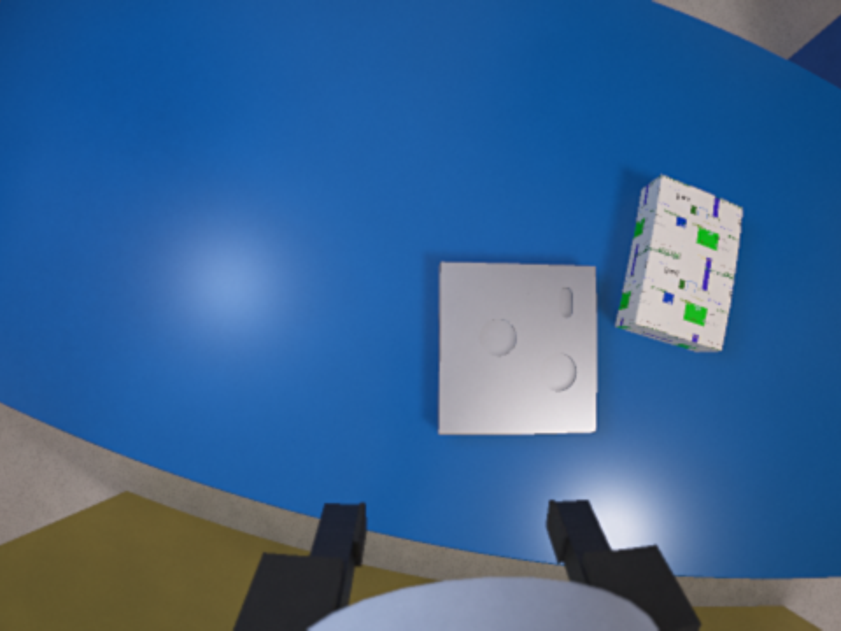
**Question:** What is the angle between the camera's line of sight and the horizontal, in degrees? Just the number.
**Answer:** 85

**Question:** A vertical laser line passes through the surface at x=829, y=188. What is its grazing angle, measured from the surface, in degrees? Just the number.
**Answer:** 90

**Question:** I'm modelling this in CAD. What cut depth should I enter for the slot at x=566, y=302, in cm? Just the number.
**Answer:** 0.4

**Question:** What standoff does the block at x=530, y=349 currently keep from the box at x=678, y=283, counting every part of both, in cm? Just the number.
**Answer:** 2.3

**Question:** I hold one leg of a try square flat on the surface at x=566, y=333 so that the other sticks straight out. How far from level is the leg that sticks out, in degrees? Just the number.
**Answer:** 90

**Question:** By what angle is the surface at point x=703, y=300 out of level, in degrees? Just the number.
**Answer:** 0

